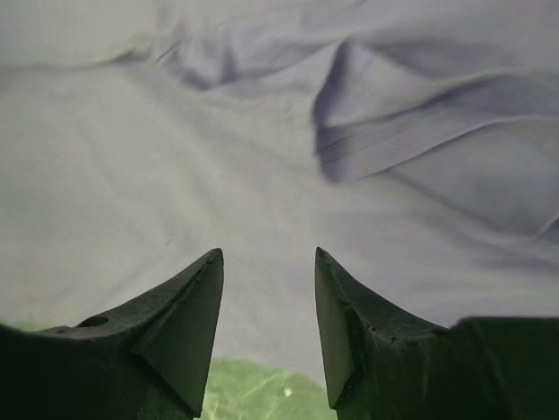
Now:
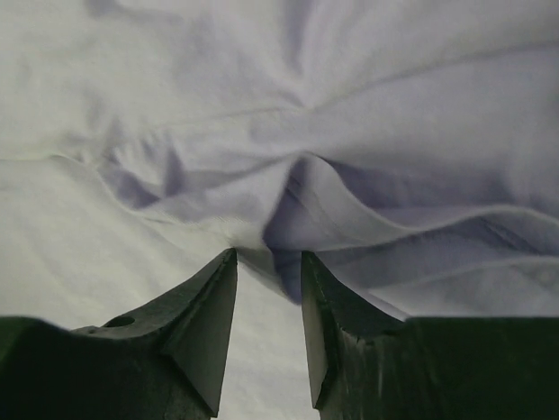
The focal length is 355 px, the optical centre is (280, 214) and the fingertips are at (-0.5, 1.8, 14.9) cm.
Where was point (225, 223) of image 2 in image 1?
[280, 99]
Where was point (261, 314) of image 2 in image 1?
[295, 206]
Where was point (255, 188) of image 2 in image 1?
[302, 73]
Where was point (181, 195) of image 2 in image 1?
[236, 83]
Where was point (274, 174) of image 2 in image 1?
[321, 57]
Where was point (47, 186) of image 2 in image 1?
[113, 89]
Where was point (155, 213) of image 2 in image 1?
[215, 95]
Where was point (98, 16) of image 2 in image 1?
out of view
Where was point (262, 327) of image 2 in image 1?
[295, 219]
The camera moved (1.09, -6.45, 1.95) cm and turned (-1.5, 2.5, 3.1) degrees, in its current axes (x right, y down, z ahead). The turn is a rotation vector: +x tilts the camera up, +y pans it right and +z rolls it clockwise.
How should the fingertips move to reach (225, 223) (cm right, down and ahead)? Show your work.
Match in image 1: (280, 99)
Lens distortion: small
Corrected for the turn = (280, 99) rotated by (1.5, -2.5, -3.1) degrees = (258, 89)
Parallax in y = 89 − 223 = -134 px
Pixels from centre = 89 − 214 = -125 px
Depth = (focal length × move down − pixels from centre × move ahead) ÷ parallax = (355 × (-6.45) − (-125) × 1.95) ÷ (-134) = (-2289.75 − (-243.75)) ÷ (-134) = -2046 ÷ (-134) = 15.3 cm
Right of the camera = (x − centre x) × depth ÷ focal length = (225 − 280) × 15.3 ÷ 355 = -2.4 cm
Down from the camera = (y − centre y) × depth ÷ focal length = (223 − 214) × 15.3 ÷ 355 = 0.4 cm
Offset = (right, down, depth) − fingertips = (-2.4, 0.4, 15.3) − (-0.5, 1.8, 14.9) = (-1.9, -1.4, 0.4) cm
Between the fingers? maybe
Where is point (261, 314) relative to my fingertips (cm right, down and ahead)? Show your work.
Match in image 1: (295, 206)
Lens distortion: small
Corrected for the turn = (295, 206) rotated by (1.5, -2.5, -3.1) degrees = (279, 196)
Parallax in y = 196 − 314 = -118 px
Pixels from centre = 196 − 214 = -18 px
Depth = (focal length × move down − pixels from centre × move ahead) ÷ parallax = (355 × (-6.45) − (-18) × 1.95) ÷ (-118) = (-2289.75 − (-35.1)) ÷ (-118) = -2254.65 ÷ (-118) = 19.1 cm
Right of the camera = (x − centre x) × depth ÷ focal length = (261 − 280) × 19.1 ÷ 355 = -1.0 cm
Down from the camera = (y − centre y) × depth ÷ focal length = (314 − 214) × 19.1 ÷ 355 = 5.4 cm
Offset = (right, down, depth) − fingertips = (-1.0, 5.4, 19.1) − (-0.5, 1.8, 14.9) = (-0.5, 3.6, 4.2) cm
Between the fingers? no
